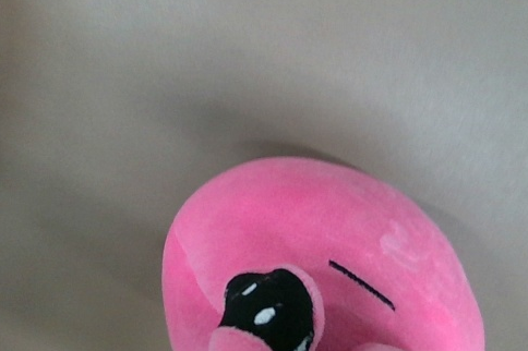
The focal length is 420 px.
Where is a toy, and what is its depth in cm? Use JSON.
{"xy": [287, 311], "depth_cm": 13.2}
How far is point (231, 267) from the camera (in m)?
0.171
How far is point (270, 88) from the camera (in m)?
0.282
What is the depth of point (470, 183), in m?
0.269
